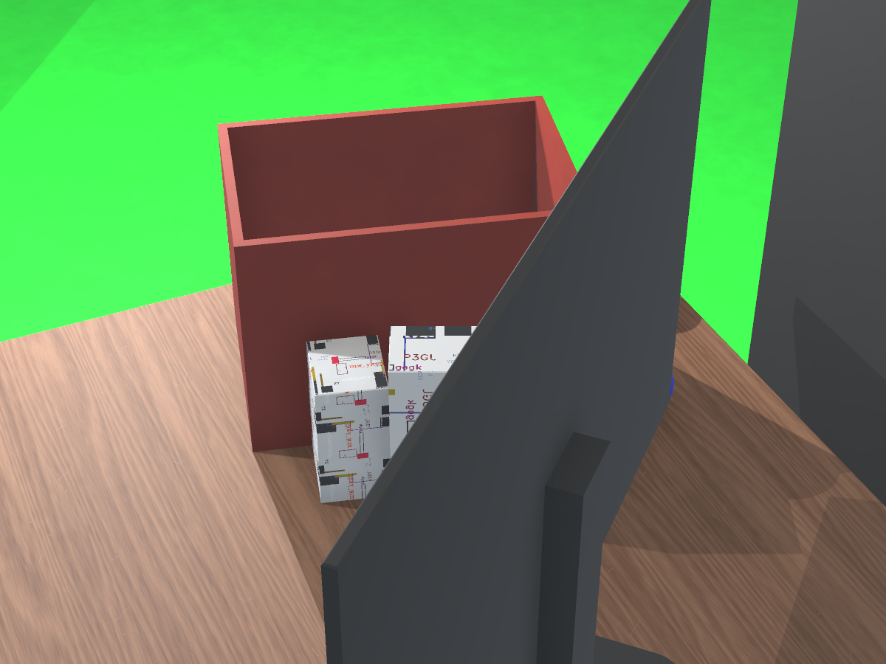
Depth comparison of the spot at [83, 263] and the spot at [660, 302]: the farther is the spot at [83, 263].
The vector from the spot at [134, 68] to the box located at [348, 415] has a length of 2.14 m.
The 3D distance between the spot at [83, 263] and the spot at [306, 112] comes to 0.61 m.
The camera sees the box located at [348, 415] at a depth of 1.38 m.
Between the spot at [401, 133] and the spot at [306, 112], the lens is nearest to the spot at [401, 133].
A straight line from the spot at [429, 99] to the spot at [660, 302] would be 2.05 m long.
Given the spot at [134, 68] and the spot at [677, 228], the farther one from the lens is the spot at [134, 68].
